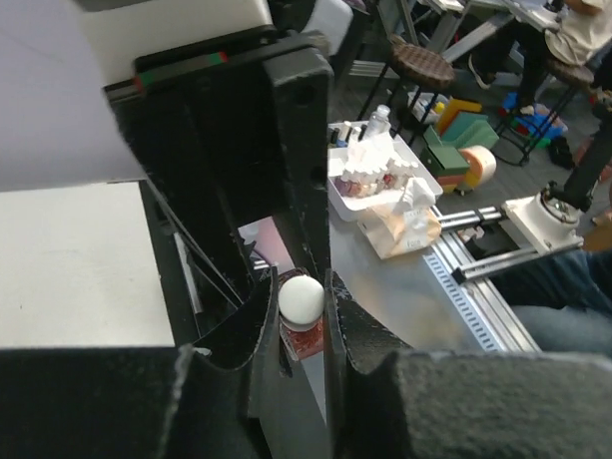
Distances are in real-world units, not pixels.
Q: For the log: distance between the spot at pixel (520, 10) and the spot at pixel (467, 231)?
A: 7.4ft
Q: ok so the spot at pixel (546, 151) and the spot at pixel (520, 10), which one is further away from the camera in this shot
A: The spot at pixel (546, 151)
Q: Could you estimate how far the spot at pixel (7, 339) is from the camera?
A: 1.6ft
Q: closer to camera: the spot at pixel (467, 231) or the spot at pixel (469, 56)?
A: The spot at pixel (467, 231)
Q: How far does the spot at pixel (443, 110) lie from the point of view of this shot?
A: 8.5ft
